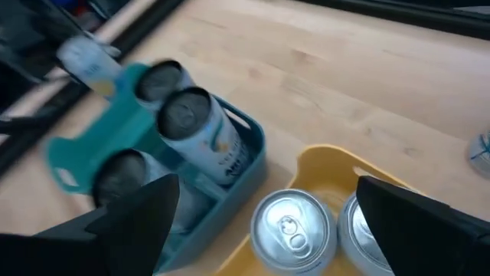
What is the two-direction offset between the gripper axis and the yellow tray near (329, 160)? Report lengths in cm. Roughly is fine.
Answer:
Go 8 centimetres right and 5 centimetres down.
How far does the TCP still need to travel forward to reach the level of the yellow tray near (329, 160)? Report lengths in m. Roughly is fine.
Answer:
Close to 0.13 metres.
